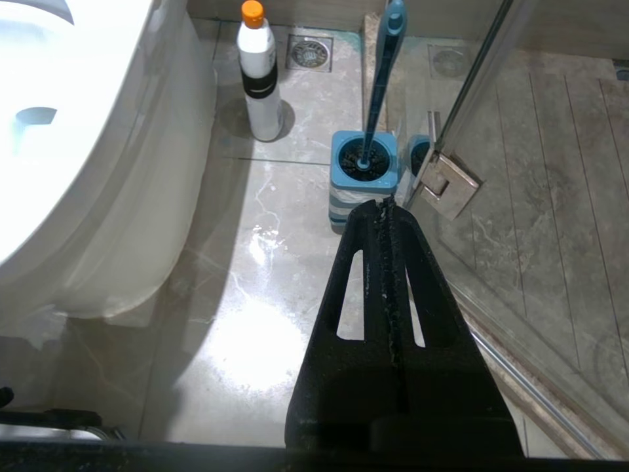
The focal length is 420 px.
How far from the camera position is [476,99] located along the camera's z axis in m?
0.364

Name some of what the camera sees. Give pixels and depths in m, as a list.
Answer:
- white bottle (259, 72): 0.682 m

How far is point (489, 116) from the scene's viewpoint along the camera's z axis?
37.6 centimetres

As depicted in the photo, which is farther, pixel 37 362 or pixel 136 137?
pixel 37 362

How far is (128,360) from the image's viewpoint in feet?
2.287

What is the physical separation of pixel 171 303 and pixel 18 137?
32.4 cm

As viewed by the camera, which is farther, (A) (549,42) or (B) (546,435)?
(B) (546,435)

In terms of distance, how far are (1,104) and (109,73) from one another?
0.291 meters

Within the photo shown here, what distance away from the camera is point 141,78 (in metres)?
0.428

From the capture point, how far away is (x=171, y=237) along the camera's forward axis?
2.364ft

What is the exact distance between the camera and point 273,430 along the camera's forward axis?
2.130ft

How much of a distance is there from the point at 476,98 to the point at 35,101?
1.908 feet

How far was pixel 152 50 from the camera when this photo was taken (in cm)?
44.0

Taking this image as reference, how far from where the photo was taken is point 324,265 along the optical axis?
74.6 centimetres

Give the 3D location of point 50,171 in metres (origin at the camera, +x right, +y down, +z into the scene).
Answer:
(-0.212, -0.052, 0.351)

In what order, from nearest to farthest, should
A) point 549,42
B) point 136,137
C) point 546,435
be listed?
point 549,42, point 136,137, point 546,435

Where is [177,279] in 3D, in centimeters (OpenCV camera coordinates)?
(-23.3, 7.5, 74.1)

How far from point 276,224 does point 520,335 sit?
0.454 m
